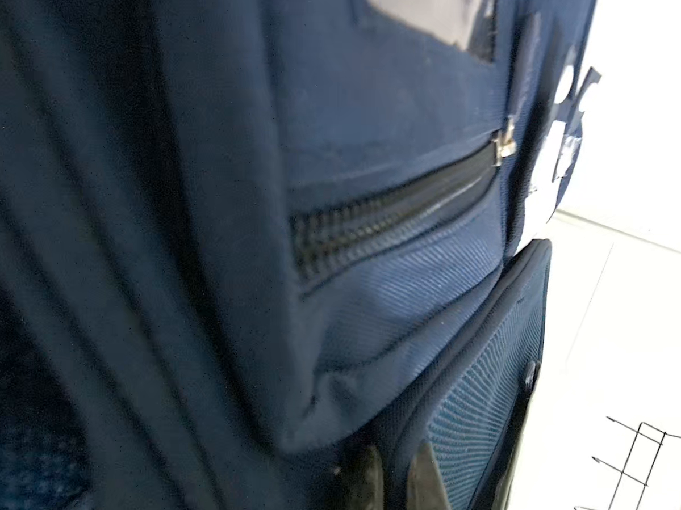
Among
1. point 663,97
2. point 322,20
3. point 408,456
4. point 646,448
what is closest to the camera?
point 322,20

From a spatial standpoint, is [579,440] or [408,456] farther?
[579,440]

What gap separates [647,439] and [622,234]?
0.375m

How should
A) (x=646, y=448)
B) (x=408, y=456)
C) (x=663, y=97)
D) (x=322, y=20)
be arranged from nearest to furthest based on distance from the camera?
(x=322, y=20) < (x=408, y=456) < (x=663, y=97) < (x=646, y=448)

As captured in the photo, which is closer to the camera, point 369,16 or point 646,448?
point 369,16

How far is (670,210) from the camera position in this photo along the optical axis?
0.559 m

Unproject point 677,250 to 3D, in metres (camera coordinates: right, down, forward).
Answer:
(0.669, -0.008, 0.664)

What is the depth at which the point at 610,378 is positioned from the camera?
68.8cm

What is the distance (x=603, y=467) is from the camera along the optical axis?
0.671 meters

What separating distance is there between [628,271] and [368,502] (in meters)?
0.854

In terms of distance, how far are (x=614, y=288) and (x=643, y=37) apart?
54.8 cm

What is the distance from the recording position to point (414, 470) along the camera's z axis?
0.082 metres

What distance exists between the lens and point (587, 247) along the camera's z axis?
743mm

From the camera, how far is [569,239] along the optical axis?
762 mm

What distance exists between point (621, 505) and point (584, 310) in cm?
34.5

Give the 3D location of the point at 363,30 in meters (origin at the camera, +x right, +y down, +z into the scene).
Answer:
(0.004, -0.031, 0.057)

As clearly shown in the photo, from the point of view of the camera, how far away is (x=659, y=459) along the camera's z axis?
0.630m

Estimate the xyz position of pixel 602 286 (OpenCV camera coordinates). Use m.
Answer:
(0.545, 0.062, 0.719)

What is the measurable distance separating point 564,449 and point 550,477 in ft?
0.199

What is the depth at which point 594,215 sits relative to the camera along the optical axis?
72.3 centimetres

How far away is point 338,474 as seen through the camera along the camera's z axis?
8.8 centimetres

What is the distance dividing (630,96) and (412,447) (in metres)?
0.481
